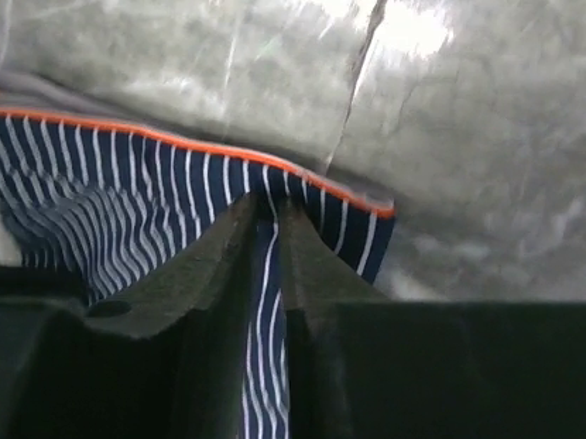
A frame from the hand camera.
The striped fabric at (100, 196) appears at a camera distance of twenty centimetres.
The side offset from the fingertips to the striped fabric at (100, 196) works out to six centimetres to the left.
